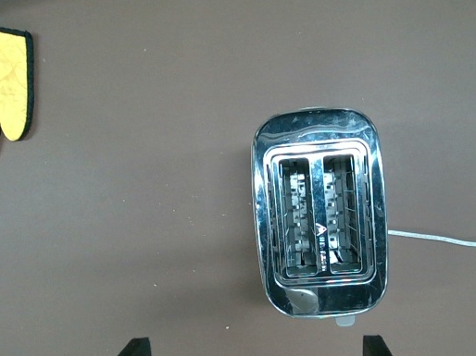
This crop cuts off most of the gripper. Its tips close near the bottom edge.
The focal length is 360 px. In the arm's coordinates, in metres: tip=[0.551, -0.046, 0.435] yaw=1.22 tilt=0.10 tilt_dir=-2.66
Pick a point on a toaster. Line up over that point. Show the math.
Toaster: at (319, 220)
Going straight down, the gripper lands at: (286, 250)
Offset right in the image ≈ 0.039 m
Offset up in the image ≈ 0.037 m
Image right, in the arm's axes = (cos(yaw), sin(yaw)) = (cos(1.22), sin(1.22)) = (0.344, 0.939)
Image up, in the arm's axes = (-sin(yaw), cos(yaw)) = (-0.939, 0.344)
Move = offset right · image right + offset up · image up = 0.039 · (0.344, 0.939) + 0.037 · (-0.939, 0.344) = (-0.021, 0.049) m
Goal = tip + move = (0.551, -0.046) + (-0.021, 0.049) = (0.530, 0.003) m
Length of the move = √((-0.021)² + 0.049²) = 0.053 m
Lined up before the move (within 0.02 m)? 0.053 ≥ 0.02, so no
